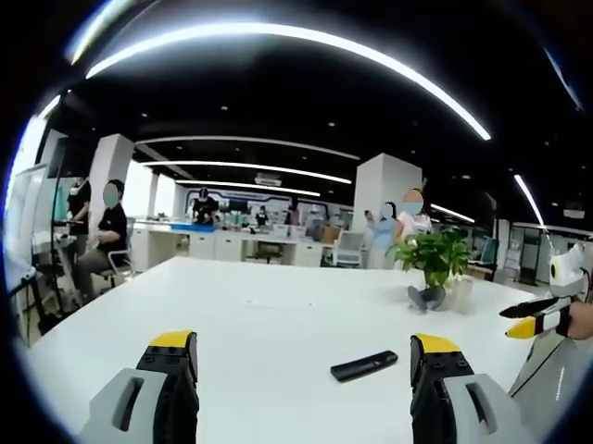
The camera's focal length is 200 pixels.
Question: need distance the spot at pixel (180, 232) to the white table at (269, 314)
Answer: Approximately 2.521 m

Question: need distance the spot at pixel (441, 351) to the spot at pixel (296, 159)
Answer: Approximately 4.381 m

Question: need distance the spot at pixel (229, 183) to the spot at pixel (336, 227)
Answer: Approximately 3.116 m

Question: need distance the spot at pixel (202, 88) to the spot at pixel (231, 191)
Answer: Approximately 3.226 m

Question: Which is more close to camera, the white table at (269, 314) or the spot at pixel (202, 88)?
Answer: The white table at (269, 314)

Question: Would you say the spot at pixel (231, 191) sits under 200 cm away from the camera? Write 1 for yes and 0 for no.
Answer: 0

